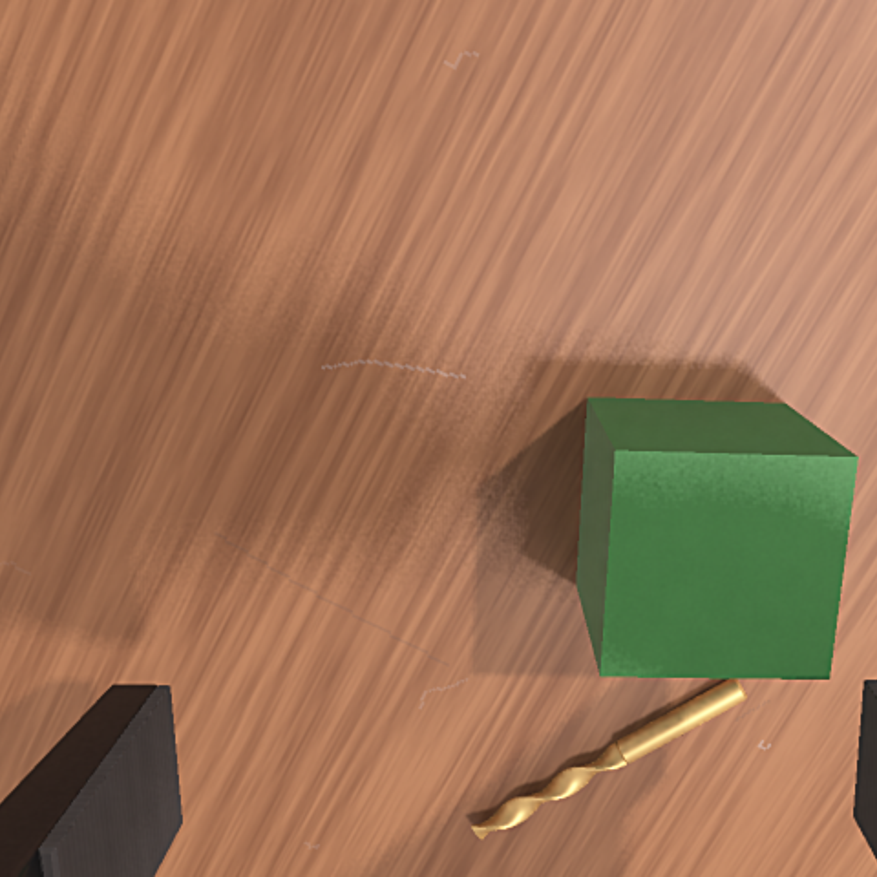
Question for the scene: gripper goes 0.031m ahead in its facing direction — is the drill bit still beyond it? Return a boolean.
Answer:
True
Looking down the gripper's axis, how far ahead of the tips is the block, in m? Leave out the unit.
Answer:
0.013
can u tell if the block is left or right of gripper
Answer:
right
How deep is the spot at pixel 0,508 relative to the fingertips, in the gripper's pointing direction, in m? Leave out the unit.
Answer:
0.043
right shift needed to reach the drill bit? Return a boolean.
Answer:
True
